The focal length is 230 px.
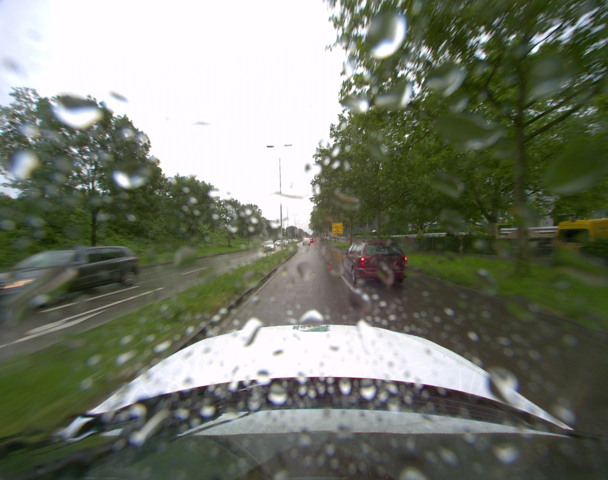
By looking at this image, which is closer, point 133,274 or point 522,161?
point 522,161

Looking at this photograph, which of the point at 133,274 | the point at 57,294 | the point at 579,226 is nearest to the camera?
the point at 57,294

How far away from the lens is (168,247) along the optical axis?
31.9 metres

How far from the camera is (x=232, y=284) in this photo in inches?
227

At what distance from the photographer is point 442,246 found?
23.6 m

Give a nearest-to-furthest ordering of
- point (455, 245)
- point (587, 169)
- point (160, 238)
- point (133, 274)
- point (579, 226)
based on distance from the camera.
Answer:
1. point (133, 274)
2. point (579, 226)
3. point (587, 169)
4. point (455, 245)
5. point (160, 238)

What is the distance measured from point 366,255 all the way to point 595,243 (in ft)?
41.8

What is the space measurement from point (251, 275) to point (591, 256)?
16.0 meters

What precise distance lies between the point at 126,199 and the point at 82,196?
7.71ft

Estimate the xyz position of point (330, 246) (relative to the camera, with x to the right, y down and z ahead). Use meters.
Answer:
(5.50, 1.87, 55.12)

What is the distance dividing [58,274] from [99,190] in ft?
51.2

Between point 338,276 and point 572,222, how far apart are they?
46.9 feet

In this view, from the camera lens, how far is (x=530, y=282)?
617 cm

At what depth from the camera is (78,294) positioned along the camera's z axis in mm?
6993

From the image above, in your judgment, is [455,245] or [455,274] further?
[455,245]

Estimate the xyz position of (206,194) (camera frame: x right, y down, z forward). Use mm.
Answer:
(-14125, -5987, 31415)

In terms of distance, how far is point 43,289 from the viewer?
251 inches

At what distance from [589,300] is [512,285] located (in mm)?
1352

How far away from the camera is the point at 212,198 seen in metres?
32.0

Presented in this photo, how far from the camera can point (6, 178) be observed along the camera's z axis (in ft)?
61.8

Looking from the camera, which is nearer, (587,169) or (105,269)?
(105,269)

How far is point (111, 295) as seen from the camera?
7.21m

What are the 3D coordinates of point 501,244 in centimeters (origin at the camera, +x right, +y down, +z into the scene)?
(1389, 41, 1634)
